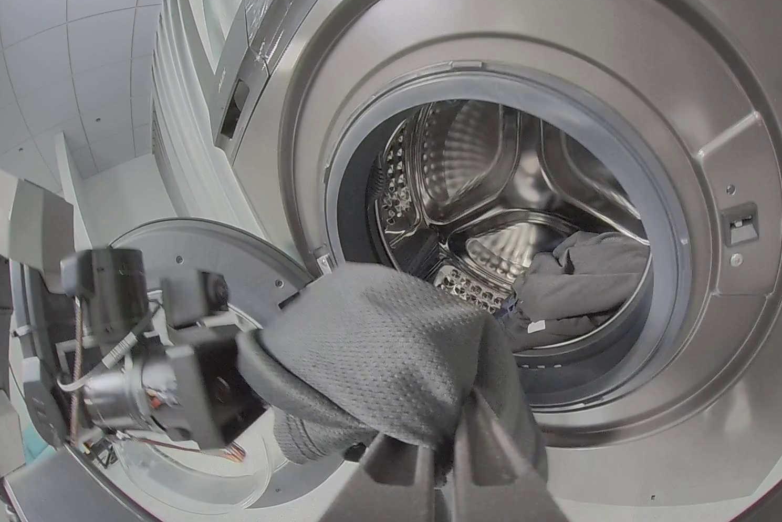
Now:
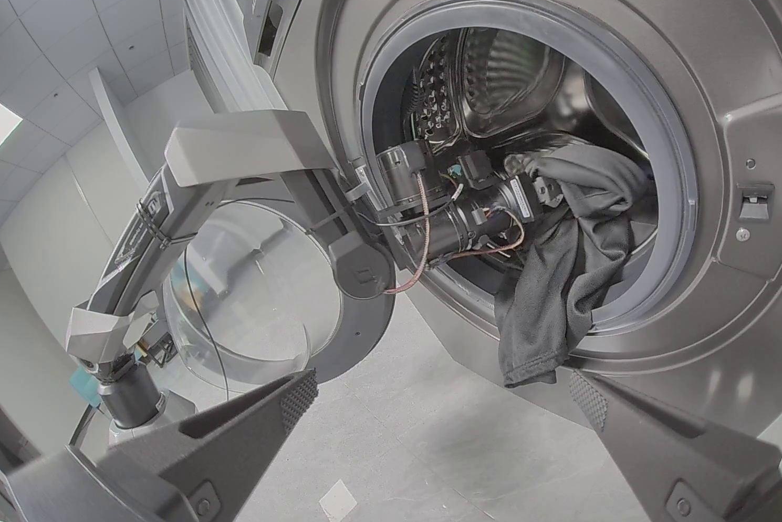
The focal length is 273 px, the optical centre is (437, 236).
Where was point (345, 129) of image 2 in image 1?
[306, 214]
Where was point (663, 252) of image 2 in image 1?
[664, 299]
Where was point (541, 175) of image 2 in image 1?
moved
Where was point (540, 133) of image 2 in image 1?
[498, 214]
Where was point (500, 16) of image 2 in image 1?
[475, 86]
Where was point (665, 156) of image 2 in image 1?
[651, 202]
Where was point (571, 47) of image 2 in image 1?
[546, 109]
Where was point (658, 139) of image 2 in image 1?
[642, 186]
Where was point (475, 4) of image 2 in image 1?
[449, 77]
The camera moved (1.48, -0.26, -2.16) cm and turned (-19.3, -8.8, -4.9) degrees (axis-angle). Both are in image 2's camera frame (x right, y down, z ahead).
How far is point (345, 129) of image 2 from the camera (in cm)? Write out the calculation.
In image 1: (306, 214)
Lens distortion: too large to triangulate
Depth by eye ≈ 31.7 cm
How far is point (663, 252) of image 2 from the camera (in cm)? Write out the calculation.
In image 1: (664, 299)
Lens distortion: too large to triangulate
Depth by eye ≈ 14.5 cm
